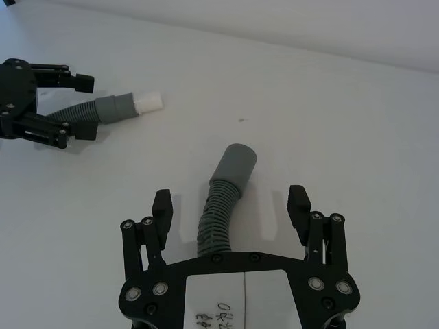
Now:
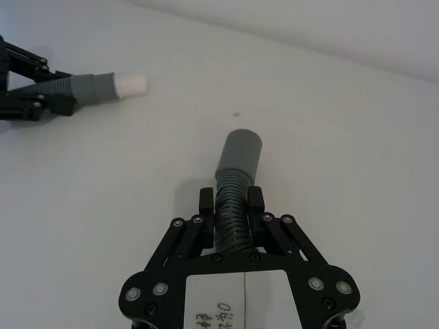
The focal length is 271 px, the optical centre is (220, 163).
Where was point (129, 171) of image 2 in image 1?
[150, 179]
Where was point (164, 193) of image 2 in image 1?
[181, 197]
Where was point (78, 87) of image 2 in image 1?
[102, 107]
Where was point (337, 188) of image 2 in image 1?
[338, 185]
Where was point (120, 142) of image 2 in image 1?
[141, 154]
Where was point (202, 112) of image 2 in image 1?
[212, 121]
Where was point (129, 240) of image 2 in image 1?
hidden
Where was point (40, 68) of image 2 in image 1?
moved
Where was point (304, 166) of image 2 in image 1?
[307, 166]
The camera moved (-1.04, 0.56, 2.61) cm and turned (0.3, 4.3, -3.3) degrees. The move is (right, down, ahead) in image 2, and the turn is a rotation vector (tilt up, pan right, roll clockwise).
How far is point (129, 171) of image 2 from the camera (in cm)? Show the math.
In image 1: (150, 179)
Lens distortion: small
With the camera's turn undone = (150, 179) rotated by (-0.3, -4.3, 3.3) degrees = (127, 176)
Disparity in y = 176 - 171 = 5 px, too small to triangulate
Depth by eye ~ 22.3 cm
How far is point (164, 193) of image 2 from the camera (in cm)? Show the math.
In image 1: (181, 197)
Lens distortion: small
With the camera's turn undone = (181, 197) rotated by (-0.3, -4.3, 3.3) degrees = (158, 196)
Disparity in x = 158 - 164 = -6 px, too small to triangulate
Depth by eye ~ 21.2 cm
